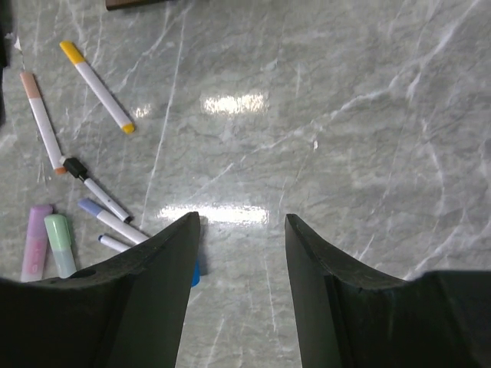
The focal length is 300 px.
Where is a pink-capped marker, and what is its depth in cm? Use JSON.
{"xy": [36, 239], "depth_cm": 38.1}
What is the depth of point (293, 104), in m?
0.278
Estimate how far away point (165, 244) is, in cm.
9.9
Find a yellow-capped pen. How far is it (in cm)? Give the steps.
Pixel: (125, 123)
Edge pixels: (63, 40), (132, 132)
Size in pixels = √((132 − 63)² + (132 − 40)²) = 115 px
Real size ≈ 12.6 cm
Depth = focal length × real size ÷ size in pixels = 300 × 12.6 ÷ 115 = 32.9 cm
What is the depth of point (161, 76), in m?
0.310
